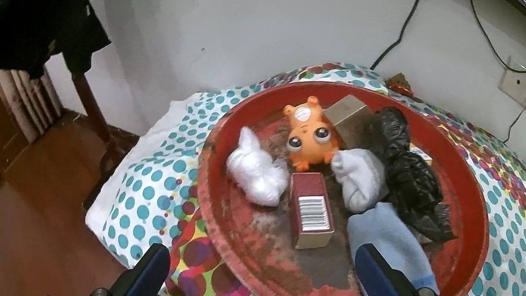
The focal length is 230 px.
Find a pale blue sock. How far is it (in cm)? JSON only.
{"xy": [385, 240], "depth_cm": 15.4}
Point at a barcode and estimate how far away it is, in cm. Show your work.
Pixel: (311, 214)
Edge pixels: (300, 215), (327, 211)
Size in the image = √((327 - 300)² + (215 - 211)²) = 27 px
Physical size ≈ 2.2 cm
Depth = focal length · physical size / size in the image = 230 · 2.2 / 27 = 18.7 cm
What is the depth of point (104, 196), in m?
0.400
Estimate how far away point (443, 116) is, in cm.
34.6
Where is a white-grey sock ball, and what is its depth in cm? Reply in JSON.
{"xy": [359, 181], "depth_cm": 18.2}
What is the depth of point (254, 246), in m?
0.192
